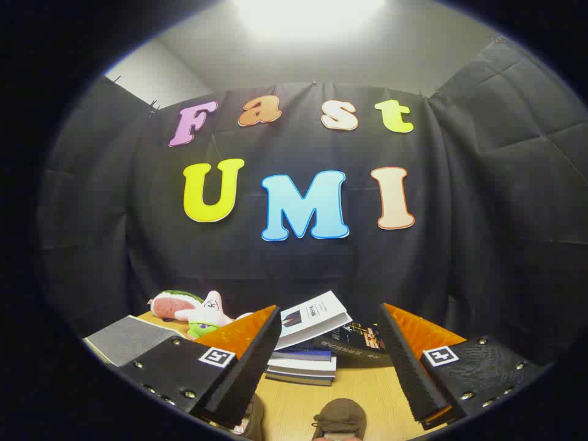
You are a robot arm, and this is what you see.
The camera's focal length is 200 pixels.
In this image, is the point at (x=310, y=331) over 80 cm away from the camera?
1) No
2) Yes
1)
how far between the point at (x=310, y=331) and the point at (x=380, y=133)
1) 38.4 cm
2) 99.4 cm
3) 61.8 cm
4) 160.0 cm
2)
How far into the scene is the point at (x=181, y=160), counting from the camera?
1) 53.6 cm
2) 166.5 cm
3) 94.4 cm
3)
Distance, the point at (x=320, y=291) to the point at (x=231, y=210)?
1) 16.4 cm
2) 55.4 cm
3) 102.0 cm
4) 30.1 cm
2)
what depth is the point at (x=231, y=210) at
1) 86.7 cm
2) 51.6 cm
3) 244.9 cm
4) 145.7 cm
1)
